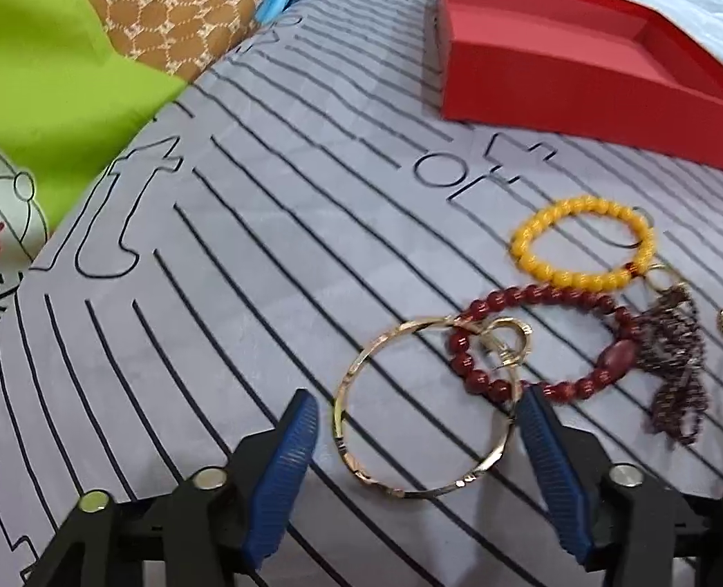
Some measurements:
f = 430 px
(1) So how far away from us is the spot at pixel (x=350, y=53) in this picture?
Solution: 269 mm
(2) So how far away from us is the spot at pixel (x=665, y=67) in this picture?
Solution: 295 mm
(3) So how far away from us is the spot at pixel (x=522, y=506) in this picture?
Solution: 111 mm
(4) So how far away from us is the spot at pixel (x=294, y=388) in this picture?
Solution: 136 mm
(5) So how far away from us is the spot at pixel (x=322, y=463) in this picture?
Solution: 122 mm
